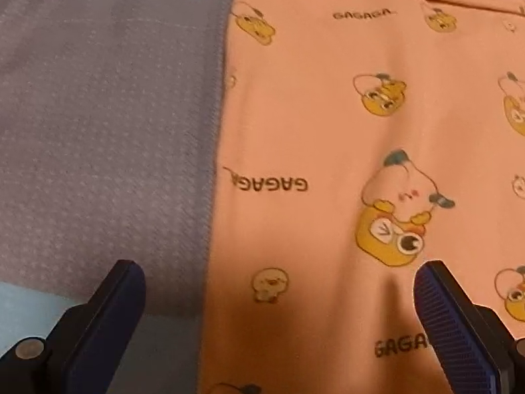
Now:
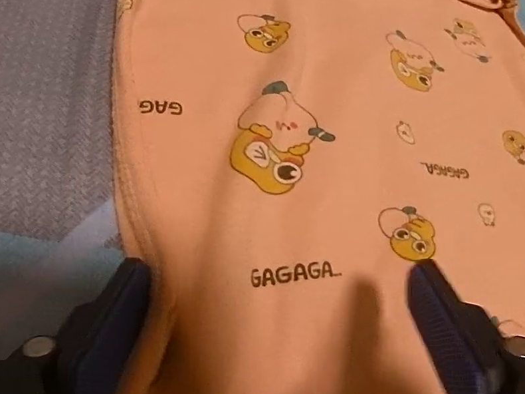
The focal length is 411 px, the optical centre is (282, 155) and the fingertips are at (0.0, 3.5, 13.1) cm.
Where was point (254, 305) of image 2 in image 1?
[375, 374]
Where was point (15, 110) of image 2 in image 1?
[141, 192]
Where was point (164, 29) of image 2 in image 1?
[282, 98]
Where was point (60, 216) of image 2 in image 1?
[194, 296]
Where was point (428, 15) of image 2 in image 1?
out of view
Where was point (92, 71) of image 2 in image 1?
[214, 148]
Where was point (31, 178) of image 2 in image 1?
[163, 259]
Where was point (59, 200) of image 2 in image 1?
[192, 280]
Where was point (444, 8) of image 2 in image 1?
out of view
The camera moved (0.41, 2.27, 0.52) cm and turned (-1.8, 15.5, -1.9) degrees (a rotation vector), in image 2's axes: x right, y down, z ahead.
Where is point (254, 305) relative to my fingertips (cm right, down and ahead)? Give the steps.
In image 1: (375, 374)
Lens distortion: too large to triangulate
Estimated depth: about 12.0 cm
Right of the camera: about -0.9 cm
Down from the camera: about 4.6 cm
From the fingertips = (right, down, depth) - fingertips = (-0.9, 4.6, 12.0) - (0.0, 3.5, 13.1) = (-0.9, 1.1, -1.1) cm
Between the fingers? yes
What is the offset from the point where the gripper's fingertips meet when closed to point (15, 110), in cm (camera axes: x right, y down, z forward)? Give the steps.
In image 1: (141, 192)
Lens distortion: too large to triangulate
Estimated depth: about 12.1 cm
Right of the camera: about -9.4 cm
Down from the camera: about -1.6 cm
From the fingertips = (right, down, depth) - fingertips = (-9.4, -1.6, 12.1) - (0.0, 3.5, 13.1) = (-9.4, -5.1, -1.0) cm
Between the fingers? no
